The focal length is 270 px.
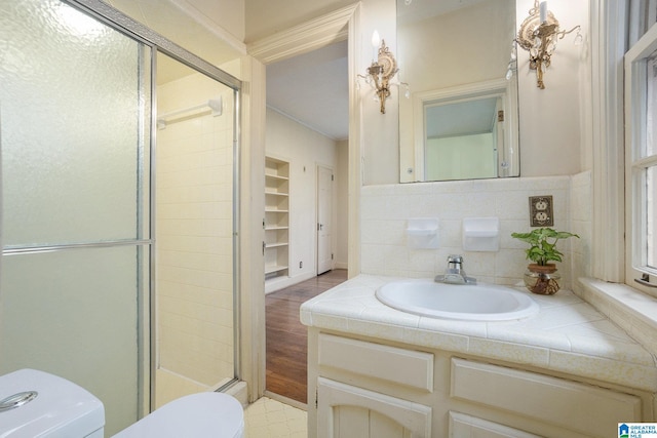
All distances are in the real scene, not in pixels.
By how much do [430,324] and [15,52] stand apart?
5.60ft

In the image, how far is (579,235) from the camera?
100 cm

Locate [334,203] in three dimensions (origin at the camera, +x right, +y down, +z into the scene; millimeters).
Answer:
(117, -319, 5621)

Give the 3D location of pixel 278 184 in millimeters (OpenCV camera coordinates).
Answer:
(-811, -569, 4414)

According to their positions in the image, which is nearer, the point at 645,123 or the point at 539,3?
the point at 645,123

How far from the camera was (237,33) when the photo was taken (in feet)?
5.65

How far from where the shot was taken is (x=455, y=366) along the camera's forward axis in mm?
710

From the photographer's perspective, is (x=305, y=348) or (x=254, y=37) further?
(x=305, y=348)

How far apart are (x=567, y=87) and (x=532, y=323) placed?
959 mm

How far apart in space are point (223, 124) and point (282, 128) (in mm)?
2373

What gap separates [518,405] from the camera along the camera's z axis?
2.11ft

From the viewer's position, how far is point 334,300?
3.09ft

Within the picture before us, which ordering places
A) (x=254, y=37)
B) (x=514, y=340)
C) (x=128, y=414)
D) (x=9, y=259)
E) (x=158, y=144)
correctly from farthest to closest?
(x=158, y=144), (x=254, y=37), (x=128, y=414), (x=9, y=259), (x=514, y=340)

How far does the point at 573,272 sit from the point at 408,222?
0.64m

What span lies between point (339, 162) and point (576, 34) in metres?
4.77

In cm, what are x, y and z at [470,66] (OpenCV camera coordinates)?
(65, -69, 123)

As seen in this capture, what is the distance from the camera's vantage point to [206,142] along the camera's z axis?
203 cm

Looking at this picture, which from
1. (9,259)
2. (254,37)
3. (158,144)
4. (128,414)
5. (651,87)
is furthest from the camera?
(158,144)

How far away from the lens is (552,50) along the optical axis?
1.08 meters

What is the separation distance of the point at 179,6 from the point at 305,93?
7.15 ft

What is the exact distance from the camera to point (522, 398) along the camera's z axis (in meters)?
0.64

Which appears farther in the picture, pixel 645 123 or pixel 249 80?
pixel 249 80

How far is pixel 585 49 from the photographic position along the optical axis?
101cm
